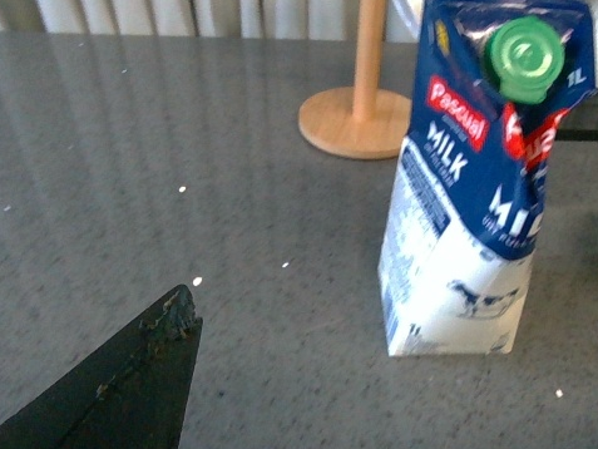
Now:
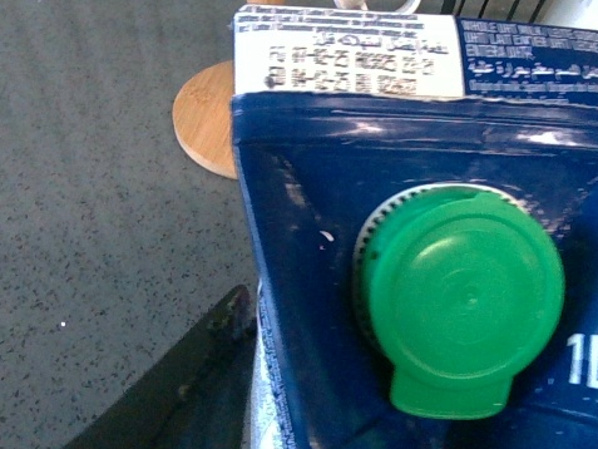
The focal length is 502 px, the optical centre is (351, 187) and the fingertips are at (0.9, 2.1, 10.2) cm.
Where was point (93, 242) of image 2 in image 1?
[256, 191]
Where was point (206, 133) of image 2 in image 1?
[324, 129]
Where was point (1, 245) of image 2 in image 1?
[198, 190]
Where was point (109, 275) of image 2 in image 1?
[269, 208]
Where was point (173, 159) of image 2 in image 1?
[301, 147]
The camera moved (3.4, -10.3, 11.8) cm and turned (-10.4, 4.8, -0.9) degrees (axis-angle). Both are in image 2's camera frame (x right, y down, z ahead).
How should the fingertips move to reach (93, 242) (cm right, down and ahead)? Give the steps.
Match in image 1: (256, 191)
Lens distortion: small
Without the rotation = (256, 191) rotated by (10.4, -4.8, 0.9) degrees = (210, 96)
Parallax in y = 96 - 242 = -146 px
Pixels from centre = 96 - 187 = -91 px
Depth = (focal length * move down - pixels from centre * move ahead) / parallax = (502 * (-10.3) - (-91) * 11.8) / (-146) = (-5170.6 - (-1073.8)) / (-146) = -4096.8 / (-146) = 28.1 cm
Right of the camera ≈ -14.6 cm
Down from the camera ≈ 3.1 cm
From the fingertips = (right, down, depth) - fingertips = (-14.6, 3.1, 28.1) - (0.9, 2.1, 10.2) = (-15.5, 1.0, 17.9) cm
Between the fingers? no
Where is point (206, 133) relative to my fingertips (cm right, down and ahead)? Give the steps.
Match in image 1: (324, 129)
Lens distortion: small
Without the rotation = (324, 129) rotated by (10.4, -4.8, 0.9) degrees = (281, 32)
Parallax in y = 32 - 133 = -101 px
Pixels from centre = 32 - 187 = -155 px
Depth = (focal length * move down - pixels from centre * move ahead) / parallax = (502 * (-10.3) - (-155) * 11.8) / (-101) = (-5170.6 - (-1829)) / (-101) = -3341.6 / (-101) = 33.1 cm
Right of the camera = (x - centre x) * depth / focal length = (206 - 351) * 33.1 / 502 = -9.6 cm
Down from the camera = (y - centre y) * depth / focal length = (133 - 187) * 33.1 / 502 = -3.6 cm
From the fingertips = (right, down, depth) - fingertips = (-9.6, -3.6, 33.1) - (0.9, 2.1, 10.2) = (-10.5, -5.7, 22.9) cm
Between the fingers? no
